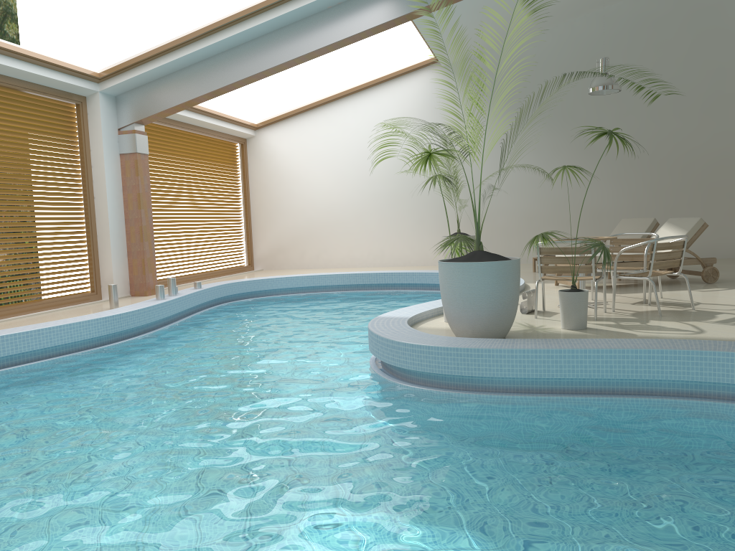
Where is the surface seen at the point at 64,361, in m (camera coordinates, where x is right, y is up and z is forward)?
(-3.00, -0.86, 6.29)

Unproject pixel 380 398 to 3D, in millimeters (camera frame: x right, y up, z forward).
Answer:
(94, -868, 4490)

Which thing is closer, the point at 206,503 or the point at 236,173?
the point at 206,503

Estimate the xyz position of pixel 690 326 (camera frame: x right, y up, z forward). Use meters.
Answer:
(2.69, -0.43, 5.30)

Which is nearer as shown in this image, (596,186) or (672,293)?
(672,293)

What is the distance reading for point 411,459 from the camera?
3.32 metres

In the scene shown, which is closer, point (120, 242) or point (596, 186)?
point (120, 242)

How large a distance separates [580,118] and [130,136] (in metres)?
8.43

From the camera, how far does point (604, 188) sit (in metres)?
12.6

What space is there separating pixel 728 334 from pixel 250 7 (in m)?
6.90

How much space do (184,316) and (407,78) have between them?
286 inches

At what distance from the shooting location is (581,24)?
40.9 ft

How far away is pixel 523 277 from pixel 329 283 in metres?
3.50

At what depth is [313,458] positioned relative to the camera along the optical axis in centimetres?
340

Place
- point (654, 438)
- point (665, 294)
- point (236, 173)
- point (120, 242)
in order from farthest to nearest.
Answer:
point (236, 173)
point (120, 242)
point (665, 294)
point (654, 438)

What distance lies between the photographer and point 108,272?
375 inches

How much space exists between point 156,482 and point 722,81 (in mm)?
12567

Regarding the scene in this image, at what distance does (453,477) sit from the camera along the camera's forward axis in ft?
10.0

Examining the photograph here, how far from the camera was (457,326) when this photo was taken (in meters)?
5.06

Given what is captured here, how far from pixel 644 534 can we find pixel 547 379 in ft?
6.60

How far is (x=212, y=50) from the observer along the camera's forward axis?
29.5 ft

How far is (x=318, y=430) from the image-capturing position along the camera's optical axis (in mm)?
3845

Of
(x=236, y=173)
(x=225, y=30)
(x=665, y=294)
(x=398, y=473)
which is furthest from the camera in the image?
(x=236, y=173)
